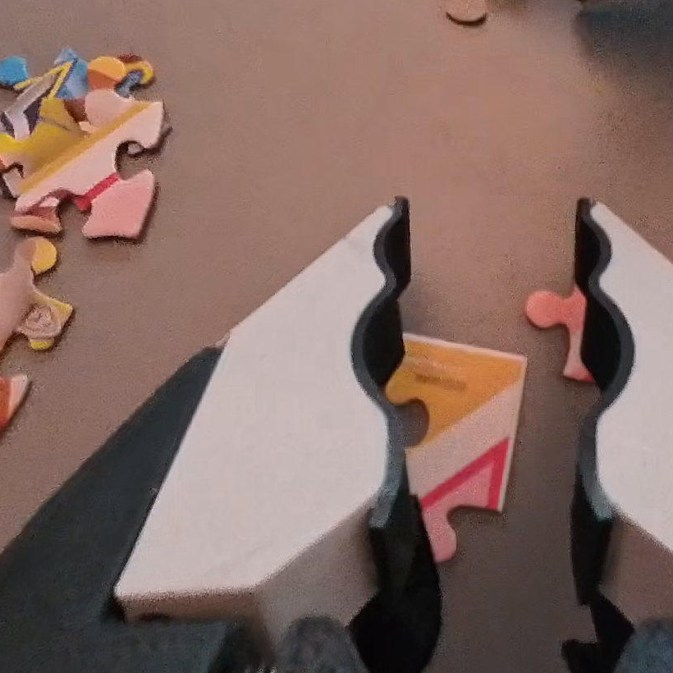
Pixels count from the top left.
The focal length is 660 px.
1. Now find how far the spot at (484, 279) is from the spot at (609, 418). Answer in centimetres.
9.6
2. Which sits in front relative to the camera, the spot at (151, 646) or the spot at (475, 264)?
spot at (151, 646)
3. 10 centimetres: is the spot at (229, 38) farther than that from the camera?
yes
